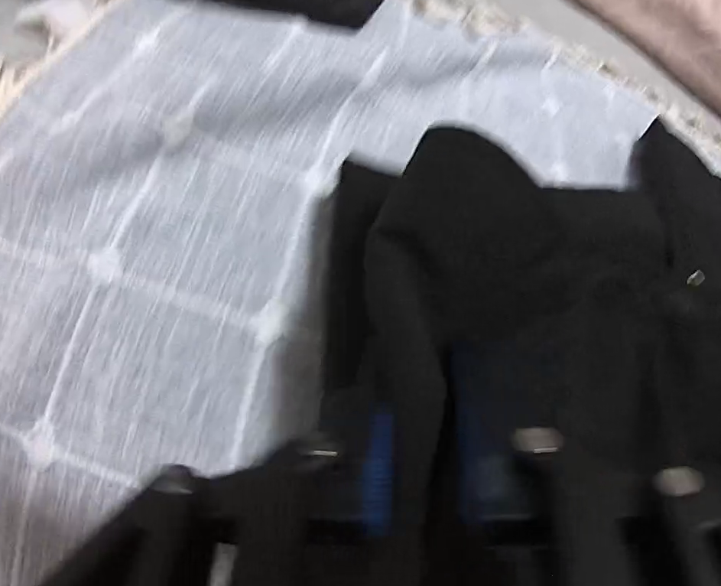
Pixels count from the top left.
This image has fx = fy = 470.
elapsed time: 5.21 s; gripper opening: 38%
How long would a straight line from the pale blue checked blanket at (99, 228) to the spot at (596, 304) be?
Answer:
20.0 cm
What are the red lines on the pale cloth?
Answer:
The lines on the pale cloth are white, not red.
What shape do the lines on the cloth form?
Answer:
They form roughly square or diamond-like boxes in a grid.
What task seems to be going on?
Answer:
It looks like dark fabric, perhaps clothing, is being handled or folded on a pale cloth.
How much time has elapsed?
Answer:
The elapsed time is 5.21 s.
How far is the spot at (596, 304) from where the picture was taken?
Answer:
18.5 cm
